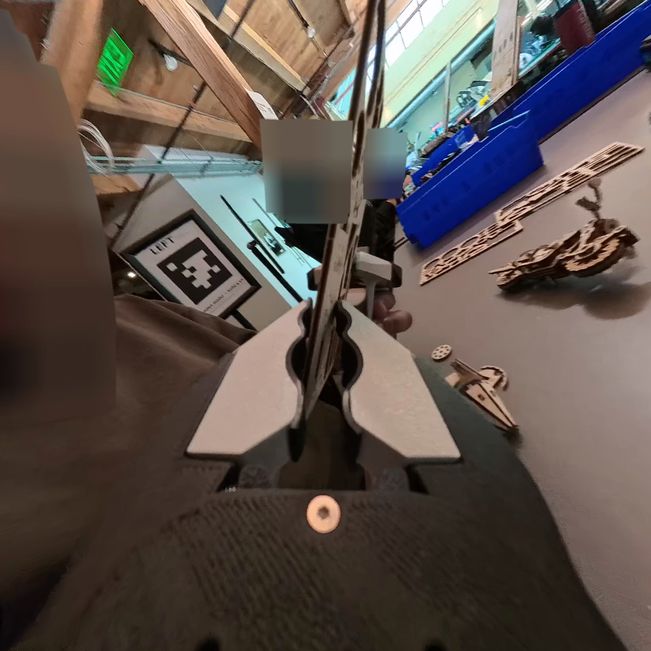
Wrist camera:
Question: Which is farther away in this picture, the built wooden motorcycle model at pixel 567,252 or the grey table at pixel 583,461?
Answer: The built wooden motorcycle model.

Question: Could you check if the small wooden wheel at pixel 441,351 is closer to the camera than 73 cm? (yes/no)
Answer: Yes.

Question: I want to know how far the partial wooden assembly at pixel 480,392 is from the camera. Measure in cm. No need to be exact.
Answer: 19 cm.

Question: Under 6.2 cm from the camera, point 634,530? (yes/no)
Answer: No.

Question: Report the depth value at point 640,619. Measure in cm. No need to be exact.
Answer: 10 cm.

